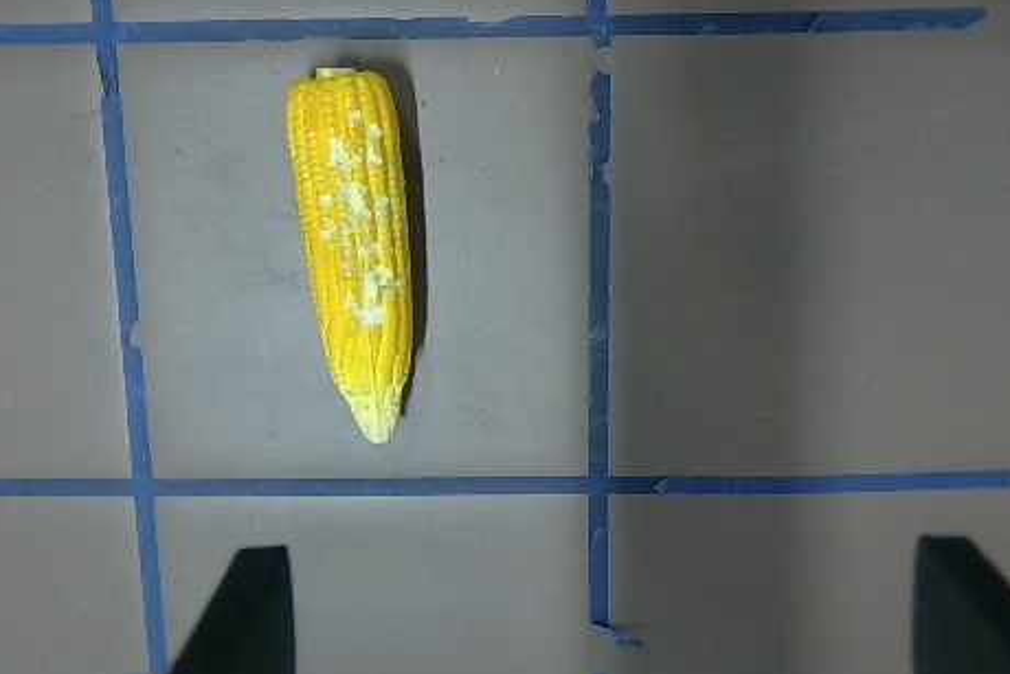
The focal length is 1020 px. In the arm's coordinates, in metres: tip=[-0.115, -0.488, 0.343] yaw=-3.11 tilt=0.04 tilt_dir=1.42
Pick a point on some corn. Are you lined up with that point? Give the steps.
Corn: pixel (341, 119)
Where the gripper would land: (550, 213)
Gap right in the picture ≈ -0.092 m
Gap up in the picture ≈ 0.052 m
Picture right, in the arm's axes = (cos(yaw), sin(yaw)) = (cos(-3.11), sin(-3.11)) = (-1.000, -0.032)
Picture up, in the arm's axes = (-sin(yaw), cos(yaw)) = (0.032, -1.000)
Move = gap right × picture right + gap up × picture up = -0.092 × (-1.000, -0.032) + 0.052 × (0.032, -1.000) = (0.094, -0.049) m
Target = tip + move = (-0.115, -0.488) + (0.094, -0.049) = (-0.021, -0.537) m
Distance to move = √(0.094² + (-0.049)²) = 0.106 m
Lined up (within 0.02 m)? 0.106 ≥ 0.02, so no
